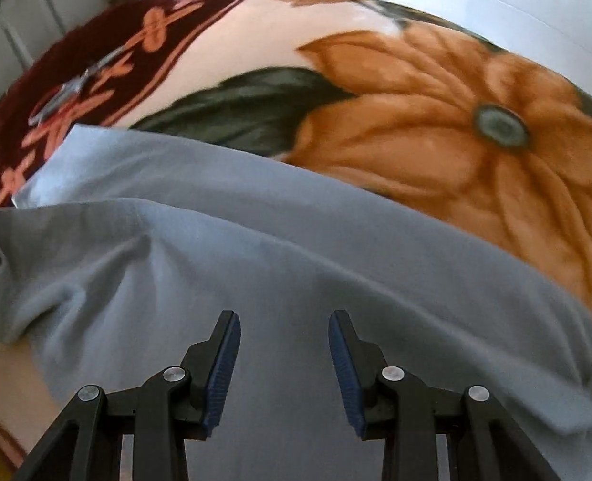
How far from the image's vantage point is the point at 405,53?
30.6 centimetres

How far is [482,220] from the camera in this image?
20.4cm

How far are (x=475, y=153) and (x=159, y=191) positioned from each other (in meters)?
0.30

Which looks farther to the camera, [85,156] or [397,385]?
[85,156]

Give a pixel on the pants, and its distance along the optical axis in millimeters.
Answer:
(286,266), 173 millimeters

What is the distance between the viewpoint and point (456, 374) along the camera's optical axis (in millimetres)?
134

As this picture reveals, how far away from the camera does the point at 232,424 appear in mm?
130

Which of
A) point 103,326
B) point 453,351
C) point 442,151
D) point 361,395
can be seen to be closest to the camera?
point 361,395

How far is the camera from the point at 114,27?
40.8 centimetres

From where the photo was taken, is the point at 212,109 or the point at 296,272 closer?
the point at 296,272

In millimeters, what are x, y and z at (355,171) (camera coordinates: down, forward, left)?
(-57, 234, -49)

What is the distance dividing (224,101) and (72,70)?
0.39 m

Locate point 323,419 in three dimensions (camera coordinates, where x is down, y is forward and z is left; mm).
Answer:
(92, 131, -15)

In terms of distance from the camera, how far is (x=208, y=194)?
0.21 metres

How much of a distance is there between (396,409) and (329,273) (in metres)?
0.10

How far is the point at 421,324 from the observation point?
147 mm

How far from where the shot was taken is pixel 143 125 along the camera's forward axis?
279 millimetres

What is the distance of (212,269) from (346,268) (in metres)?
0.08
